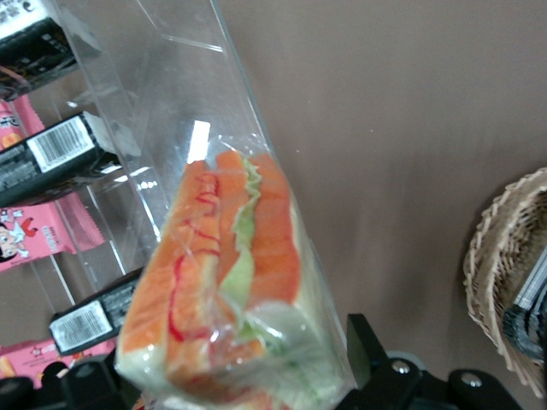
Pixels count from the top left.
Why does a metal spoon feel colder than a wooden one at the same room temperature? Metal conducts heat away from your hand faster than wood does.
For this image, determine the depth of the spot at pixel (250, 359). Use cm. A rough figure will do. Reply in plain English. Depth: 8 cm.
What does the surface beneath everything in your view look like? It is a plain, smooth, brownish-grey surface.
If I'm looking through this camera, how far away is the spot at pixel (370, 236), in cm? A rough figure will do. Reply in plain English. About 33 cm from the camera.
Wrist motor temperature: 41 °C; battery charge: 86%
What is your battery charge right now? My battery charge is 86%.
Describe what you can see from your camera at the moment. A plastic-wrapped sandwich with an orange-toned filling or bread, something green and a red squiggle is close to my black gripper. On the left are black packages with barcodes and pink packages with cartoon designs, by a clear plastic container. A woven basket is partly visible on the right.
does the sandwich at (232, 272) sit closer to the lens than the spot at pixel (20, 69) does Yes
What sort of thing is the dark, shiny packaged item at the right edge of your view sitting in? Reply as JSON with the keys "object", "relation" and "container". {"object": "dark, shiny packaged item", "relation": "in", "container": "woven basket"}
